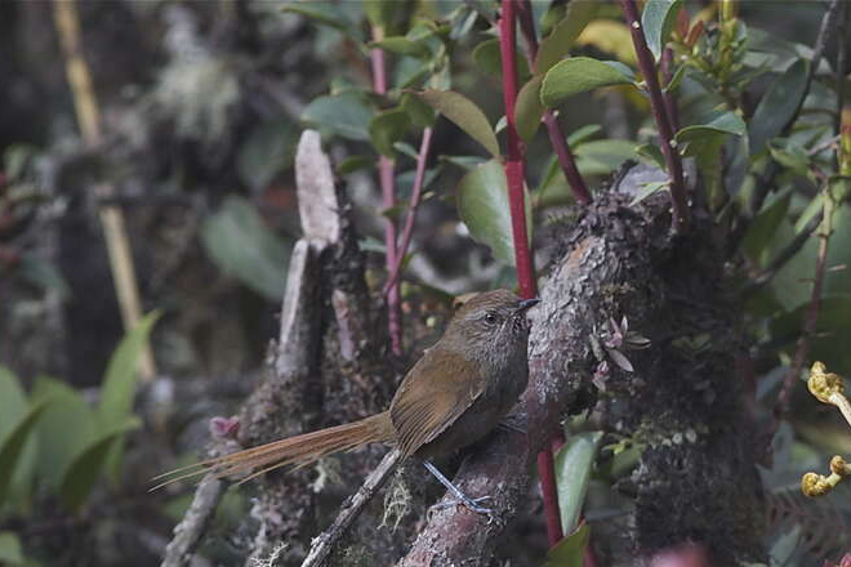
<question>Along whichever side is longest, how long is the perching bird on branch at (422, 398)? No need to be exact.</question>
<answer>It comes to about 6 inches.</answer>
